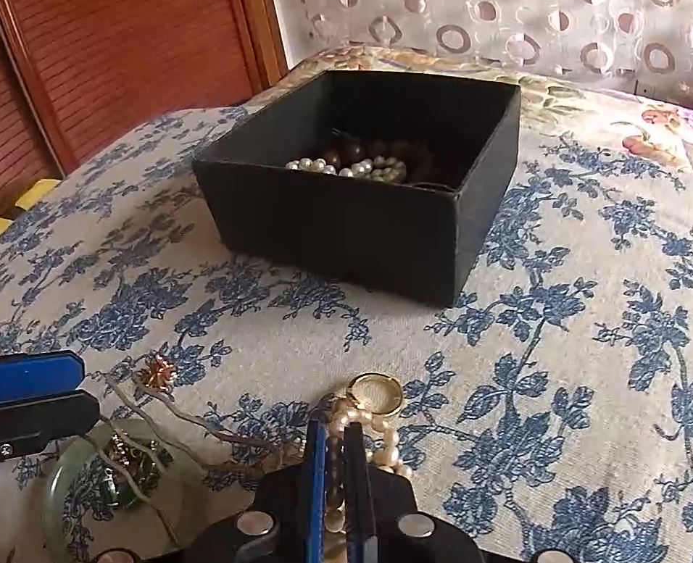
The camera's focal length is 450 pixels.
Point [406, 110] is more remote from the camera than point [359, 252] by 7.3 cm.
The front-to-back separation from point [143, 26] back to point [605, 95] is 14.5 cm.
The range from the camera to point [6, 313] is 23.7 cm.
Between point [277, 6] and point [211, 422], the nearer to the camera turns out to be point [211, 422].
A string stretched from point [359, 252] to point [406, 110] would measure 12.3 cm.
